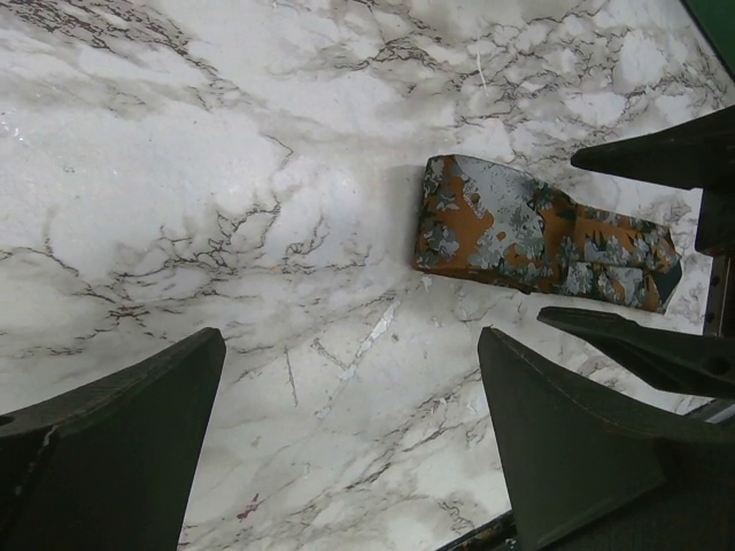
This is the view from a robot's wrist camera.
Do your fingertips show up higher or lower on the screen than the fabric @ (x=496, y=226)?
The fingertips are lower in the photo.
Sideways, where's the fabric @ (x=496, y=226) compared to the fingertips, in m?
Roughly 0.071m to the right for the fabric @ (x=496, y=226).
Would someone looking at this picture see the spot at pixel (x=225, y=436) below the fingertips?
Yes.
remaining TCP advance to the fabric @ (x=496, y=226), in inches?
Around 3.4in forward.
